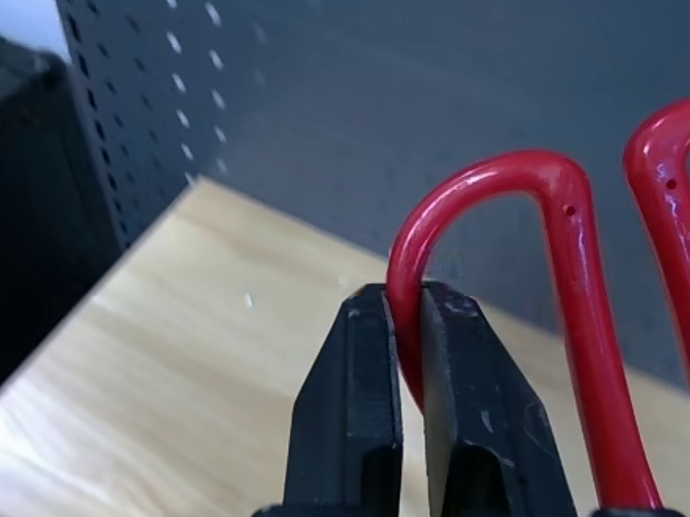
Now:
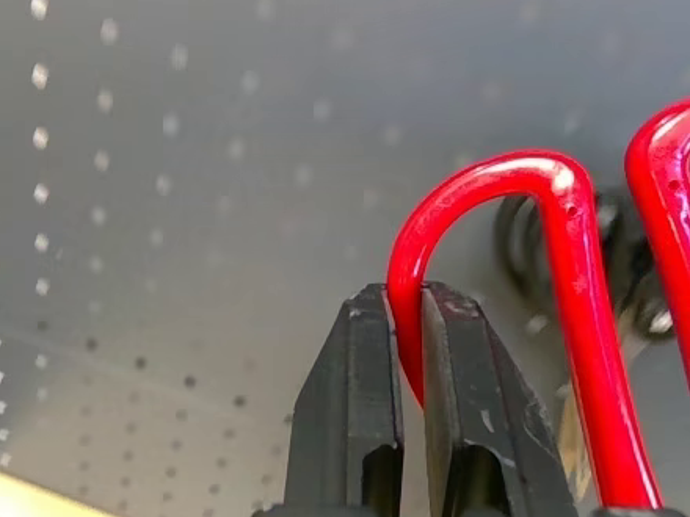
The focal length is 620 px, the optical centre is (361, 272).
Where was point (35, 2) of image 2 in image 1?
out of view
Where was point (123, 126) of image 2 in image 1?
out of view
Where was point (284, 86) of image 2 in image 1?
out of view
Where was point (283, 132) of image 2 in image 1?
out of view
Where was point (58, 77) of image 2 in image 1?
out of view
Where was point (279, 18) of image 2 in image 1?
out of view
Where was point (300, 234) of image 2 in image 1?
out of view
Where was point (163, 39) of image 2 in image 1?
out of view
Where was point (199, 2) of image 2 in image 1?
out of view
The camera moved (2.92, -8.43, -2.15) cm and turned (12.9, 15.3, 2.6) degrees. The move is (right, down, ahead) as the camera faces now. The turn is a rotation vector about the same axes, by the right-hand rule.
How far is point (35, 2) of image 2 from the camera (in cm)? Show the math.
Same point in image 1: out of view, so can't triangulate
Estimated depth ~ 19.5 cm
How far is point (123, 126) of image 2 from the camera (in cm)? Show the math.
Same point in image 1: out of view, so can't triangulate
Estimated depth ~ 21.4 cm
